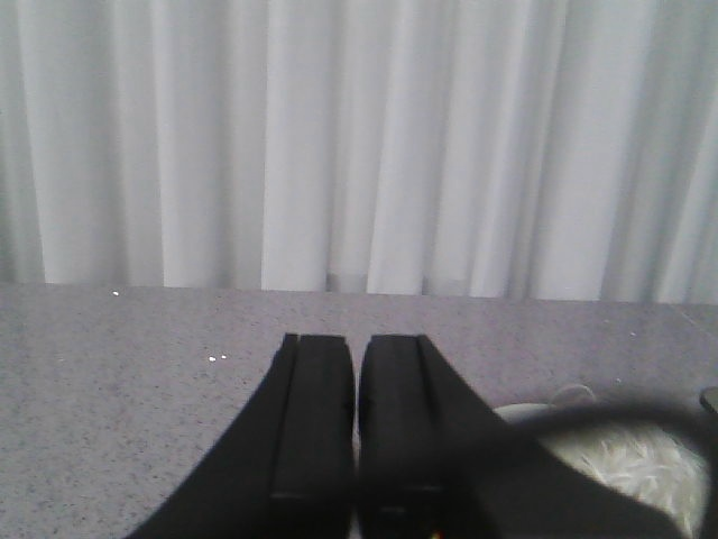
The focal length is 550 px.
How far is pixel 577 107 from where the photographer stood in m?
0.704

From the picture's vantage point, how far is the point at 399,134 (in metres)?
0.688

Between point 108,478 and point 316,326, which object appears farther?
point 316,326

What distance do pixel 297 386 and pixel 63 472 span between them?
41.3 cm

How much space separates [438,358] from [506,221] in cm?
65.8

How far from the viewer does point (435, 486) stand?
2.95 inches

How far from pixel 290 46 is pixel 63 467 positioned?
1.609ft

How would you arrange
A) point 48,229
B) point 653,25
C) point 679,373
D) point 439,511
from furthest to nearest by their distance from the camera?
point 48,229, point 653,25, point 679,373, point 439,511

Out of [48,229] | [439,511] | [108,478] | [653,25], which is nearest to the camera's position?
[439,511]

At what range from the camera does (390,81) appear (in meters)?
0.676

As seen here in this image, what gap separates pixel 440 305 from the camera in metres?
0.729

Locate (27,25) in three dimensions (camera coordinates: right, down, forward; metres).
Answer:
(-0.387, -0.255, 0.645)

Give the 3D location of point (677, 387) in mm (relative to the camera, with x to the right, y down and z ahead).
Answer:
(320, 144, 560)

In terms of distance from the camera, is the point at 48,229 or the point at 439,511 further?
the point at 48,229

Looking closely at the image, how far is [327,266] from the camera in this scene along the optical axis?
77.8 cm

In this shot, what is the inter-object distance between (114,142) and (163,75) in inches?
4.80

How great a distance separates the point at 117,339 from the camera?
61.0 centimetres

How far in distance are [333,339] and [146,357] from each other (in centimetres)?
52.2

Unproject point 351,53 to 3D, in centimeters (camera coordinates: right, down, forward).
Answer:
(-1.0, -23.5, 67.7)

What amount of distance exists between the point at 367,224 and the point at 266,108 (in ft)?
0.656

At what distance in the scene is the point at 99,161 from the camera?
72.2 centimetres

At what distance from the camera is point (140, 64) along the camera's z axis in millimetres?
681

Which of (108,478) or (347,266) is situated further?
(347,266)
